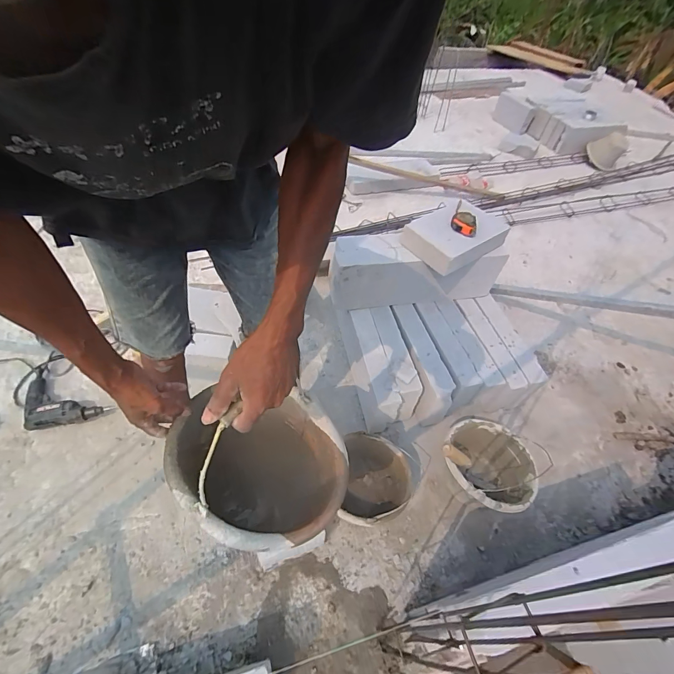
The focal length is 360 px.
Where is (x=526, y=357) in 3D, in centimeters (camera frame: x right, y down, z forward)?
(67.8, 7.3, 127.1)

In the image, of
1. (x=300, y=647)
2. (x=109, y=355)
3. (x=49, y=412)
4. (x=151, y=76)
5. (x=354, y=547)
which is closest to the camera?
(x=151, y=76)

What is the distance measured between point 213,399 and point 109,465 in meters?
0.943

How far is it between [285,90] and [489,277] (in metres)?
1.262

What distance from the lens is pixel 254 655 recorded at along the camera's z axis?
0.855m

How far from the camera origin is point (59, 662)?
821 mm

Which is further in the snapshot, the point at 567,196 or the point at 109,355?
the point at 567,196

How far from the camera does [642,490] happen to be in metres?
1.240

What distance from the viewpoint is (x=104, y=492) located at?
105.4cm

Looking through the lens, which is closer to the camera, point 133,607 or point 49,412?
point 133,607

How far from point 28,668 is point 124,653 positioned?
0.210 m

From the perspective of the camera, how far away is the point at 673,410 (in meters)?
1.480

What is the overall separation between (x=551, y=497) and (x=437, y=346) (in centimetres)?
63.0

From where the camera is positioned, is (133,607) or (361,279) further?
(361,279)

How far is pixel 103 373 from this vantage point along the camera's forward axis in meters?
0.473

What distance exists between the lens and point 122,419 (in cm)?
120.4

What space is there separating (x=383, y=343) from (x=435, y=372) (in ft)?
0.618

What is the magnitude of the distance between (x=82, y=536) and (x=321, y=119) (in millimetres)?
1213

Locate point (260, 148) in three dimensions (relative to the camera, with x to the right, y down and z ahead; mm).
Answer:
(-69, -171, 323)

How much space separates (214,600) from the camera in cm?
91.3

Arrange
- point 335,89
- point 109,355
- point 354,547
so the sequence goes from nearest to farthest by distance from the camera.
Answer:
point 335,89
point 109,355
point 354,547

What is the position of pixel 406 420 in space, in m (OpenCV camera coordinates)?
(0.246, 0.293, 1.254)

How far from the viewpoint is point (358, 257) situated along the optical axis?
4.024ft
